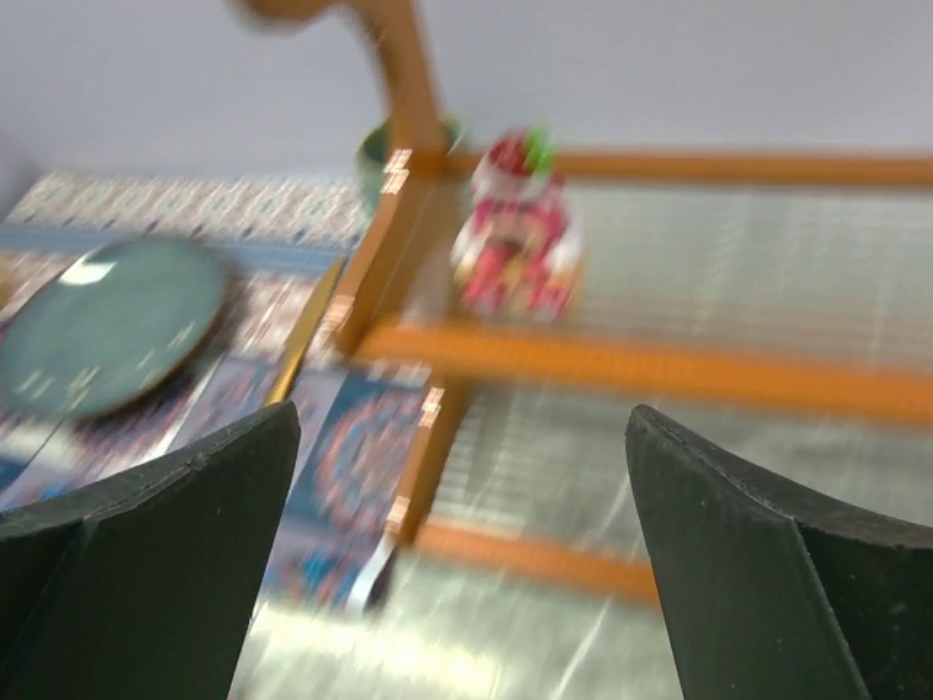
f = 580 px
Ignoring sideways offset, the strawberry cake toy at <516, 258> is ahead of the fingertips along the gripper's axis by 9.2 cm.
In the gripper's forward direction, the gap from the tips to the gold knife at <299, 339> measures 22.5 cm.
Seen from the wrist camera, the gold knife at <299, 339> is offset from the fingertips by 14.3 cm to the left.
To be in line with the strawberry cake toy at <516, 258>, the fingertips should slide 2.0 cm to the right.
